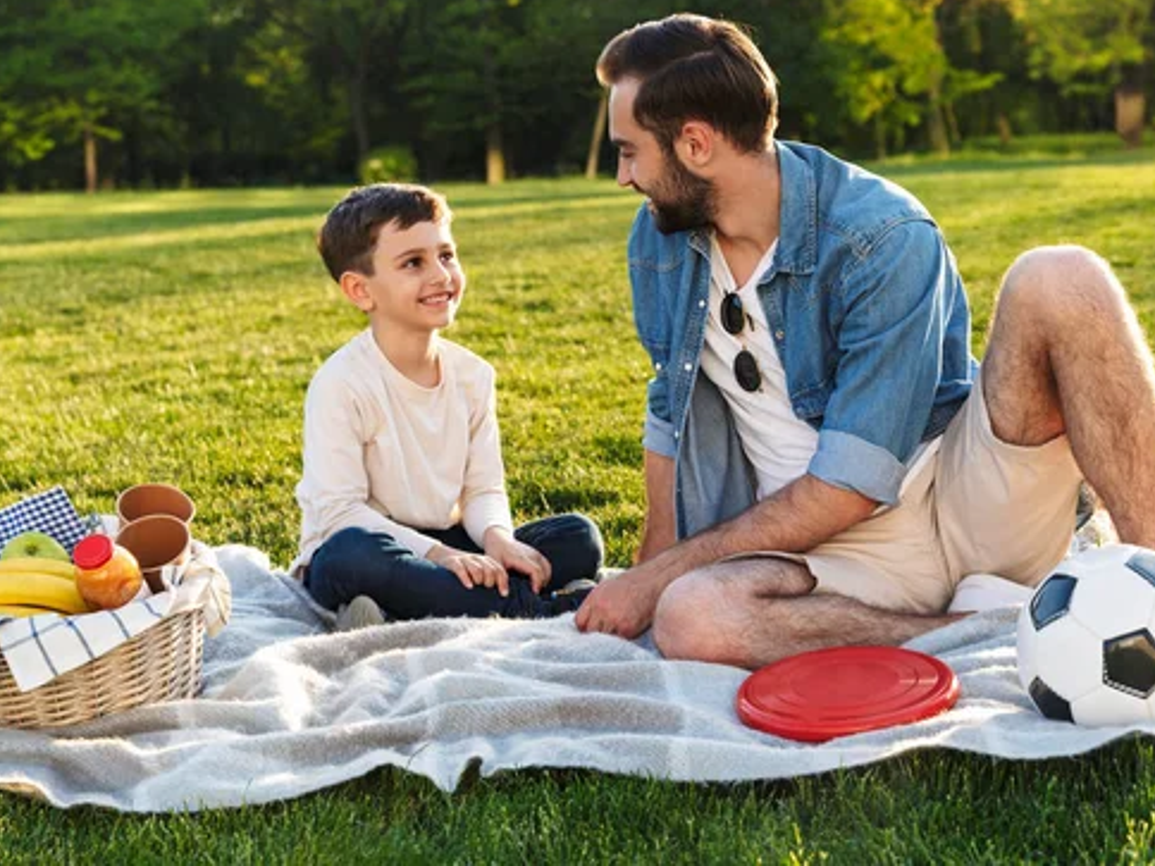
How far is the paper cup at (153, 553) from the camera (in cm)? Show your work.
Endpoints: (123, 524), (168, 588)
Real size ≈ 18.3 cm
Size in the image = √((168 - 123)² + (588 - 524)²) = 78 px
Focal length ≈ 1440 px
Depth = focal length · real size / size in the image = 1440 · 18.3 / 78 = 337.8 cm
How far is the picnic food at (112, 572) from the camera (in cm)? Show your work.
Endpoints: (102, 533), (102, 611)
Real size ≈ 15.9 cm
Size in the image = 611 - 533 = 78 px
Depth = focal length · real size / size in the image = 1440 · 15.9 / 78 = 293.5 cm
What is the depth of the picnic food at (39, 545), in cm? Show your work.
Endpoints: (0, 553), (69, 555)
Real size ≈ 15.4 cm
Size in the image = √((69 - 0)² + (555 - 553)²) = 69 px
Depth = focal length · real size / size in the image = 1440 · 15.4 / 69 = 321.4 cm
